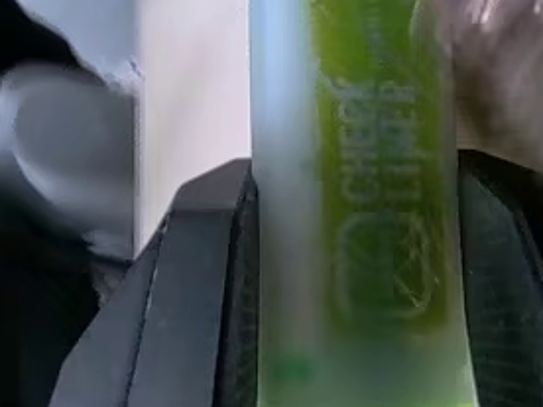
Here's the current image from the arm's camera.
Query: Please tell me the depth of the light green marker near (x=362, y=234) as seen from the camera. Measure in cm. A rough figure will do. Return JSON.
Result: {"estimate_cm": 9}
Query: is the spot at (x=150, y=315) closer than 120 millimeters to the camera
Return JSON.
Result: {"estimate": true}
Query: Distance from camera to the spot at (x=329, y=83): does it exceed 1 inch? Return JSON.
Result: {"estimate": true}
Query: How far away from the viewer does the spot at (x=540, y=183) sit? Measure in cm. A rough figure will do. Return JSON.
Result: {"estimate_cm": 8}
